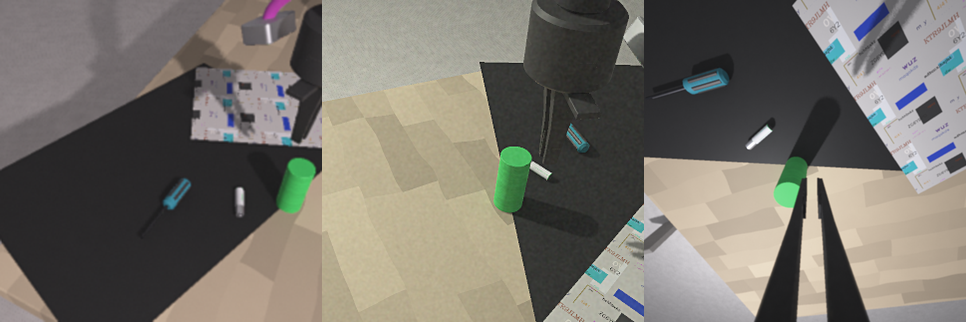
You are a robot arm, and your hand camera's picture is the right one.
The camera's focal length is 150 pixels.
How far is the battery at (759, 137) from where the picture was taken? 7.7 inches
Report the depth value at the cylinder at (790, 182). 5.9 inches
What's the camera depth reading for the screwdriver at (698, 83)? 6.6 inches
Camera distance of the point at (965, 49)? 6.1 inches
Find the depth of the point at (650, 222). 51.7 inches
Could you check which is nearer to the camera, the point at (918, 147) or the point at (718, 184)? the point at (918, 147)
